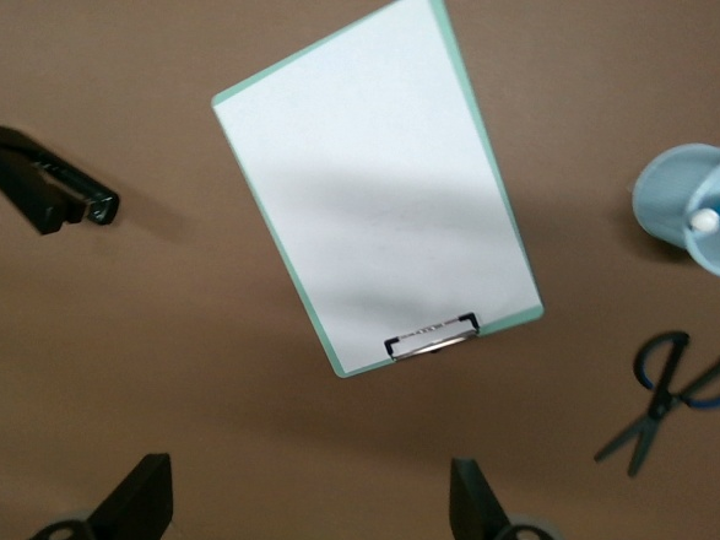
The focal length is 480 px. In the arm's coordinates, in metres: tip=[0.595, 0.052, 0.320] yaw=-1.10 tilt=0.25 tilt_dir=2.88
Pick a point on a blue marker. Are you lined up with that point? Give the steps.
Blue marker: at (705, 221)
Spot straight below the gripper: (386, 261)
Offset right in the image ≈ 0.216 m
Offset up in the image ≈ 0.060 m
Image right, in the arm's axes = (cos(yaw), sin(yaw)) = (cos(-1.10), sin(-1.10)) = (0.454, -0.891)
Image up, in the arm's axes = (-sin(yaw), cos(yaw)) = (0.891, 0.454)
Move = offset right · image right + offset up · image up = 0.216 · (0.454, -0.891) + 0.060 · (0.891, 0.454) = (0.152, -0.165) m
Goal = tip + move = (0.595, 0.052) + (0.152, -0.165) = (0.747, -0.113) m
Length of the move = √(0.152² + (-0.165)²) = 0.224 m
Lined up (within 0.02 m)? 0.224 ≥ 0.02, so no
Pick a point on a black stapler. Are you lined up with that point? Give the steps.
Black stapler: at (48, 184)
Spot straight below the gripper: (386, 261)
Offset right in the image ≈ -0.312 m
Offset up in the image ≈ 0.078 m
Image right, in the arm's axes = (cos(yaw), sin(yaw)) = (cos(-1.10), sin(-1.10)) = (0.454, -0.891)
Image up, in the arm's axes = (-sin(yaw), cos(yaw)) = (0.891, 0.454)
Move = offset right · image right + offset up · image up = -0.312 · (0.454, -0.891) + 0.078 · (0.891, 0.454) = (-0.072, 0.313) m
Goal = tip + move = (0.595, 0.052) + (-0.072, 0.313) = (0.523, 0.365) m
Length of the move = √((-0.072)² + 0.313²) = 0.321 m
Lined up (within 0.02 m)? 0.321 ≥ 0.02, so no
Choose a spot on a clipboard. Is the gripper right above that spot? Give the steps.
Clipboard: at (374, 184)
Spot straight below the gripper: (386, 261)
Offset right in the image ≈ -0.012 m
Offset up in the image ≈ 0.073 m
Image right, in the arm's axes = (cos(yaw), sin(yaw)) = (cos(-1.10), sin(-1.10)) = (0.454, -0.891)
Image up, in the arm's axes = (-sin(yaw), cos(yaw)) = (0.891, 0.454)
Move = offset right · image right + offset up · image up = -0.012 · (0.454, -0.891) + 0.073 · (0.891, 0.454) = (0.060, 0.044) m
Goal = tip + move = (0.595, 0.052) + (0.060, 0.044) = (0.655, 0.096) m
Length of the move = √(0.060² + 0.044²) = 0.074 m
Lined up (within 0.02 m)? 0.074 ≥ 0.02, so no
